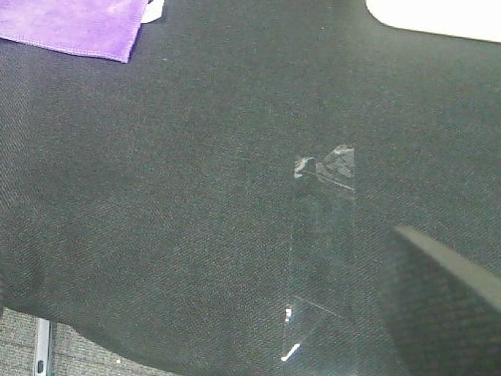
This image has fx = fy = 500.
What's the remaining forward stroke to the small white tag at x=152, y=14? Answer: 37 centimetres or so.
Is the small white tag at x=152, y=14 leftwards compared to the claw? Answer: yes
